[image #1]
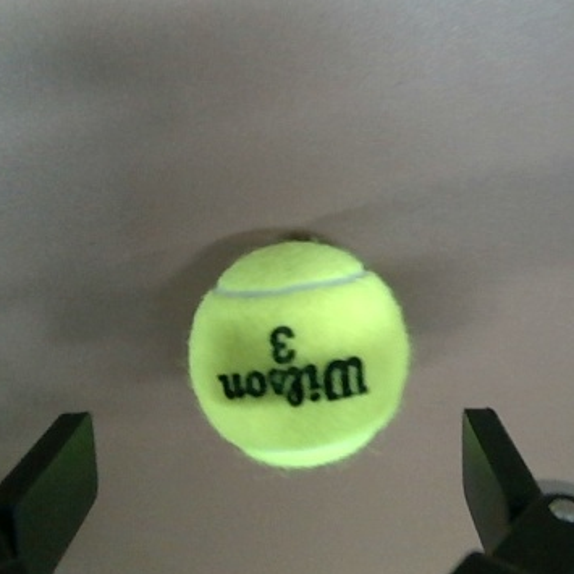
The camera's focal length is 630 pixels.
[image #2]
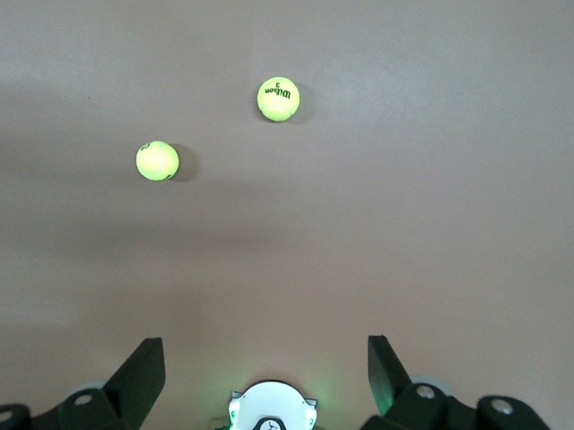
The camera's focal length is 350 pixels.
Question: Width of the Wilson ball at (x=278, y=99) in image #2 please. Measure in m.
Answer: Close to 0.068m.

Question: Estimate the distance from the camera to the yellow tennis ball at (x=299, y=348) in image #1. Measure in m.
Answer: Depth: 0.171m.

